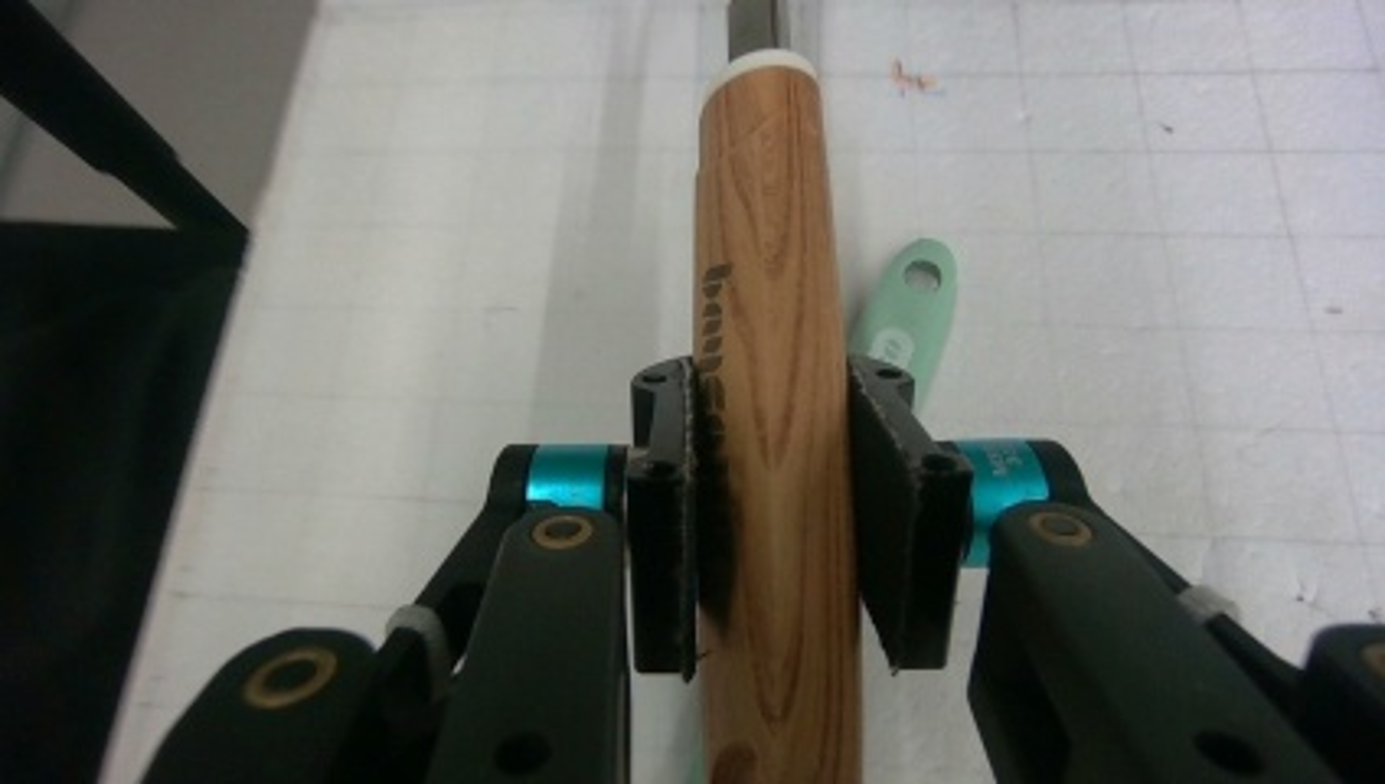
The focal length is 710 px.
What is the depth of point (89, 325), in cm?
30.6
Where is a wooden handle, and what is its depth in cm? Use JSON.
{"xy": [775, 570], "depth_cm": 7.9}
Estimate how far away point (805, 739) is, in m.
0.076
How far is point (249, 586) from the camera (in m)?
0.134
